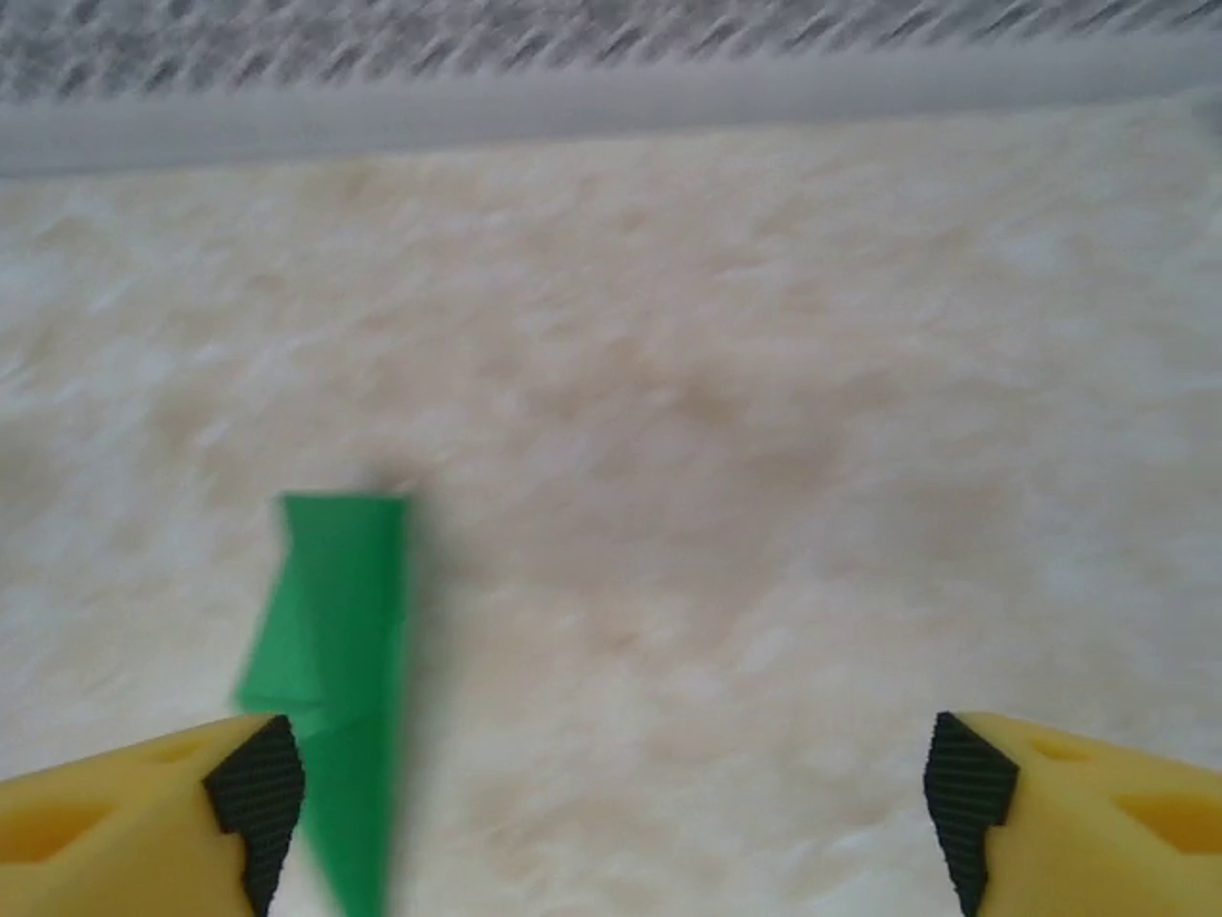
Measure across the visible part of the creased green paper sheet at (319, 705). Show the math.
Physical size ≈ 14.0 cm
Opposite edges: (310, 838), (335, 495)
Apparent size = sqrt((335 - 310)^2 + (838 - 495)^2) = 344 px
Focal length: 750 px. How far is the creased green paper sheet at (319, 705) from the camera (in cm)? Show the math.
Depth = focal length * physical size / apparent size = 750 * 14.0 / 344 = 30.5 cm
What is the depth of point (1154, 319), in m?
0.401
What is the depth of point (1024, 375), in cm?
38.7
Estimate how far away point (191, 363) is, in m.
0.423
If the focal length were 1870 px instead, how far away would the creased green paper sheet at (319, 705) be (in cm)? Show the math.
Depth = focal length * physical size / apparent size = 1870 * 14.0 / 344 = 76.1 cm
